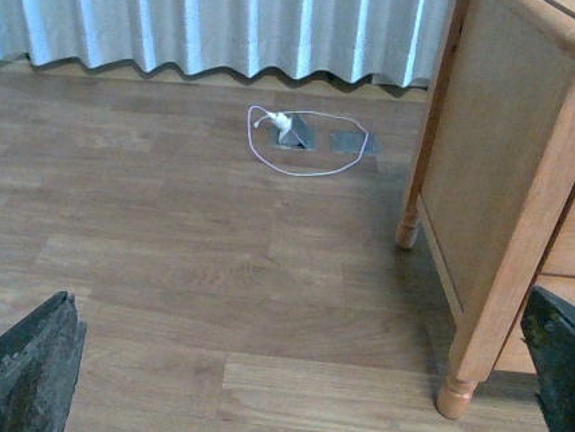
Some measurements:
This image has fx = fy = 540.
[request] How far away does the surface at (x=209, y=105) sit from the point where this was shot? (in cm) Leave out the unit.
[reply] 155.6
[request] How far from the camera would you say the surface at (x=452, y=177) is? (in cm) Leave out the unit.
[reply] 77.4
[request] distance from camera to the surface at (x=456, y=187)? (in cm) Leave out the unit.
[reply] 75.6
